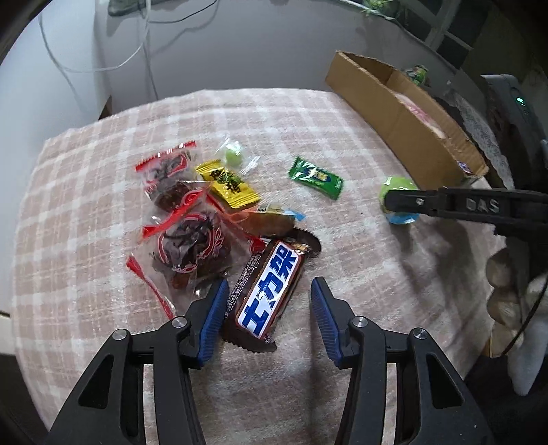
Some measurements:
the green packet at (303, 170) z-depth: 16.9 cm
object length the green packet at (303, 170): 4.6 cm
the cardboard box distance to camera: 20.0 cm
